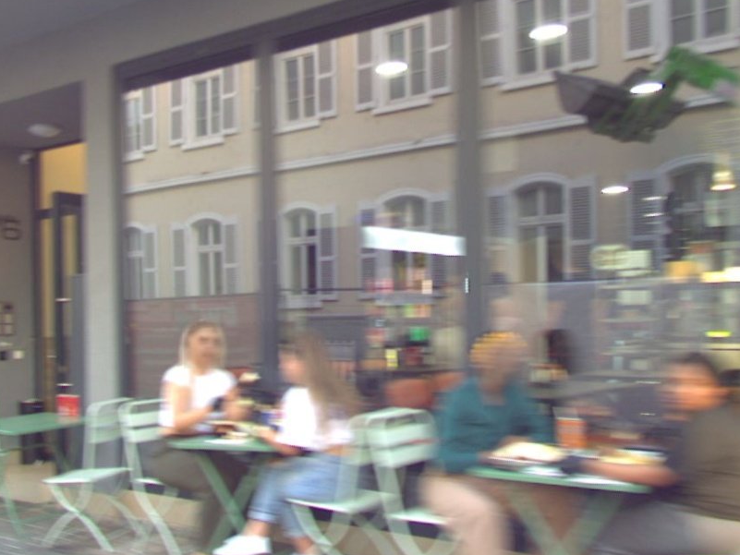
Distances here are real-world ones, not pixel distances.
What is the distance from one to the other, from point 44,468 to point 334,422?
5375 mm

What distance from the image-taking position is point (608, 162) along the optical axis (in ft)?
54.3

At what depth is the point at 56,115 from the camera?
767 cm

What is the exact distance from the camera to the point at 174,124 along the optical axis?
684 cm

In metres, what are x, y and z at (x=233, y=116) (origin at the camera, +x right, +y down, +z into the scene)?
(-1.10, -1.24, 7.37)

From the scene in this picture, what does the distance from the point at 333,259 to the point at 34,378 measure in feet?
37.2

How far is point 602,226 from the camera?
54.3 ft

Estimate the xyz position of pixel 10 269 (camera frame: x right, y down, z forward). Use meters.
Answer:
(-3.51, -0.08, 8.78)

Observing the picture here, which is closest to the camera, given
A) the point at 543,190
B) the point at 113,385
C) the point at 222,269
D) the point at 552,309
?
the point at 113,385

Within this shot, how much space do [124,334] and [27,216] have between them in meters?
3.36

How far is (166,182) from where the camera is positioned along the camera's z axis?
675cm

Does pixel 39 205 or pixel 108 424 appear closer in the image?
pixel 108 424

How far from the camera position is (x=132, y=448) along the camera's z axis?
5.90 meters

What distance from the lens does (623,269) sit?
4304 millimetres

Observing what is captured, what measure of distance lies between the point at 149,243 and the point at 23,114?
6.36 ft

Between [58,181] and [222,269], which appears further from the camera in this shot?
[58,181]

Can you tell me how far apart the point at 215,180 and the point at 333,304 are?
1286cm

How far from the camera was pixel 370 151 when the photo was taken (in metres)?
9.89

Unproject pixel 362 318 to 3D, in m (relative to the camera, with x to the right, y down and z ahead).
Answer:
(-0.18, 0.80, 18.80)

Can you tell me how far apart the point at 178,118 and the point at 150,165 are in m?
0.47

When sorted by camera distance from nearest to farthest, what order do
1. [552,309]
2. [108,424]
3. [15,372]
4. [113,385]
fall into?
[108,424] → [113,385] → [15,372] → [552,309]

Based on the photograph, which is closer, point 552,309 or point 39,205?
point 39,205

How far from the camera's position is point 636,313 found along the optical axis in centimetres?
848
